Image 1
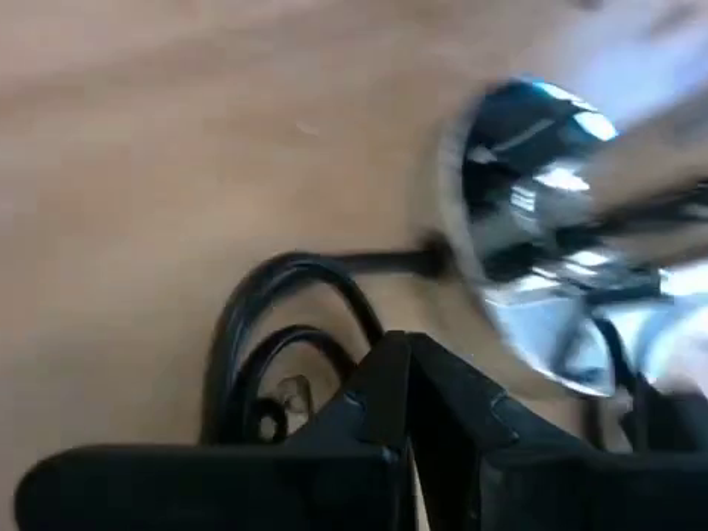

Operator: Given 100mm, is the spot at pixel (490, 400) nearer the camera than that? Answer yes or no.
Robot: Yes
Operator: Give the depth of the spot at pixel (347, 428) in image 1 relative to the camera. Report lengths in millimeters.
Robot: 62
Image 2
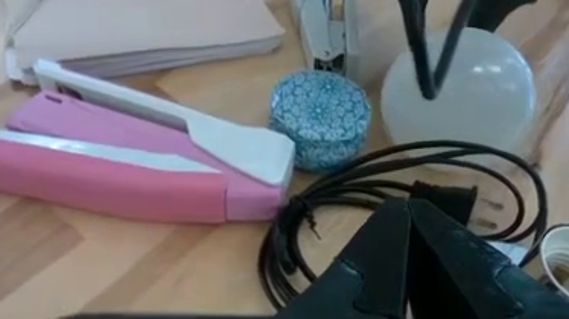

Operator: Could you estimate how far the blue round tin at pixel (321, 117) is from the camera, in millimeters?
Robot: 280
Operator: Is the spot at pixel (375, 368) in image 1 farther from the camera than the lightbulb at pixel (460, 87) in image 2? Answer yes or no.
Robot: No
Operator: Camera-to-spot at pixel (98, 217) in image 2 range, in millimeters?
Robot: 272
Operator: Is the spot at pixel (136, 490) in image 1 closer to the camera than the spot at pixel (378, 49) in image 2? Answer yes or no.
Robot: Yes
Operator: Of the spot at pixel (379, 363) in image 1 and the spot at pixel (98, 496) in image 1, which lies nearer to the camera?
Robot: spot at pixel (98, 496) in image 1
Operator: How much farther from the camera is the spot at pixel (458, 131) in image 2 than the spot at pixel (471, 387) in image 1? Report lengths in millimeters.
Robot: 220
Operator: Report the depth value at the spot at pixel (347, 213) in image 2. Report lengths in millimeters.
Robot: 288
